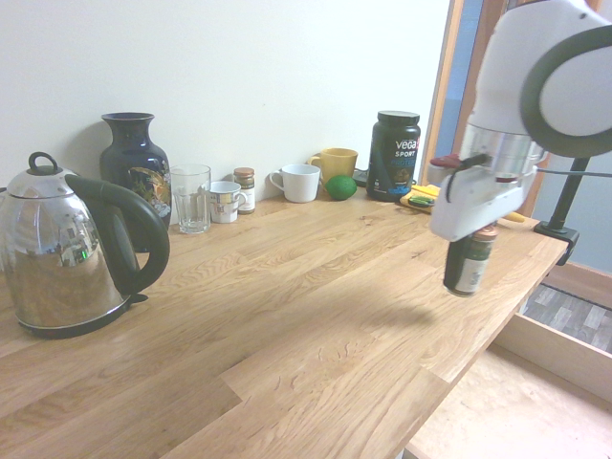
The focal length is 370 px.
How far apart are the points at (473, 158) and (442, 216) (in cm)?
7.6
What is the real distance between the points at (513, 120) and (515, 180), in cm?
8.2
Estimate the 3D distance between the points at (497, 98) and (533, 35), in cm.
6.6
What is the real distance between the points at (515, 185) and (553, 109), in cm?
22.2
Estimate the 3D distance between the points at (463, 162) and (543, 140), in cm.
9.3
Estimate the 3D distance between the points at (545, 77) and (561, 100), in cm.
2.5
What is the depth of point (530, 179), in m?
0.526
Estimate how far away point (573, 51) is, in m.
0.299
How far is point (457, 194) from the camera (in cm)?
42.6
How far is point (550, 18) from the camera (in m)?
0.372
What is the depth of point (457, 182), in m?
0.427
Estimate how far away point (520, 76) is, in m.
0.396
